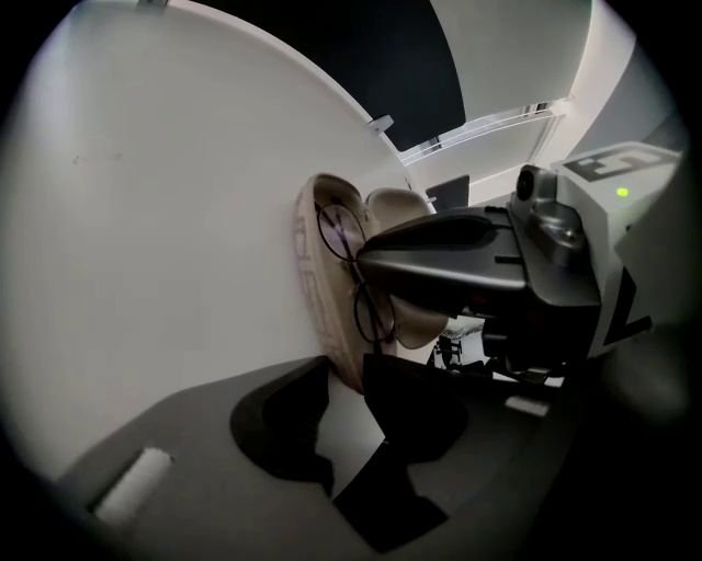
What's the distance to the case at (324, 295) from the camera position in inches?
~3.8 inches
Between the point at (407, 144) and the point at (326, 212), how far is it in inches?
~20.2 inches
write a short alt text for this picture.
a fisheye wrist-camera view of two robot grippers around an open beige case with a pair of glasses on a white surface.
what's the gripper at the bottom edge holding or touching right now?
its dark fingers are at the end of a beige case, and they seem to be touching it.
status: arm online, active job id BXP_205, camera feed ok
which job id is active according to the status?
the active job id is BXP_205.
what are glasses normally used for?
helping someone see better
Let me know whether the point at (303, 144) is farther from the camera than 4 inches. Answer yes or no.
yes
